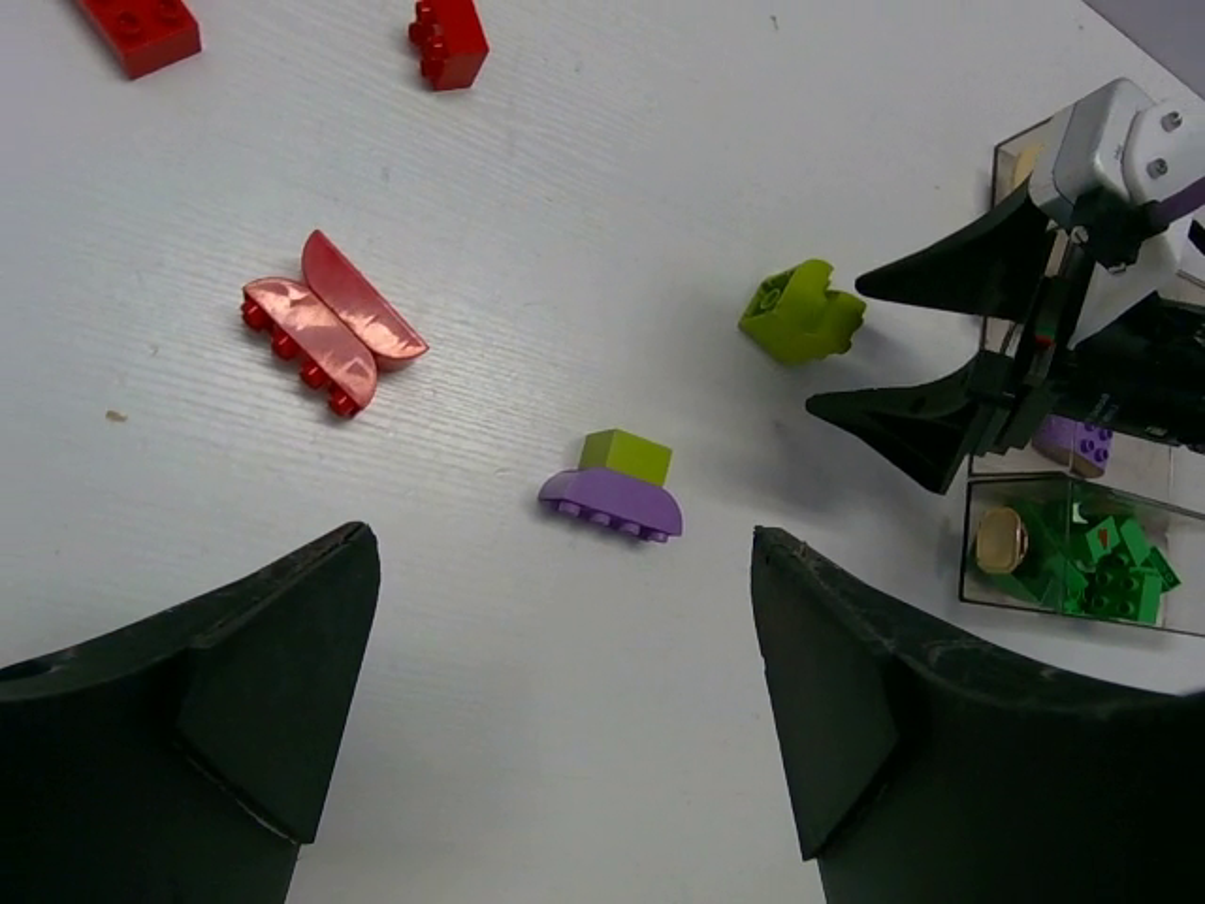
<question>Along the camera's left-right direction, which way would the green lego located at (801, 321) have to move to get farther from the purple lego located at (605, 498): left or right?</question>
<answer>Right</answer>
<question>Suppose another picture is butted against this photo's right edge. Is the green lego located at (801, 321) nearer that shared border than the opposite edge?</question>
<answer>Yes</answer>
